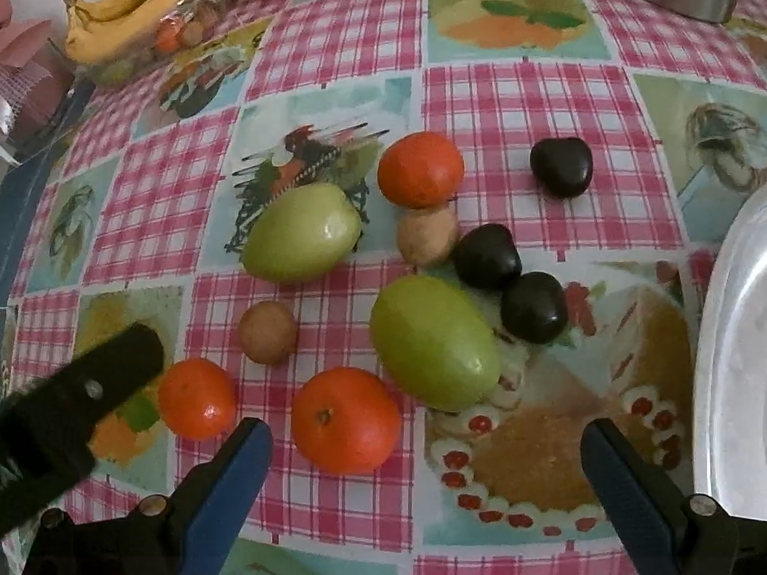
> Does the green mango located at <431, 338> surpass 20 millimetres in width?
Yes.
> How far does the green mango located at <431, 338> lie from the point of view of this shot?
13 centimetres.
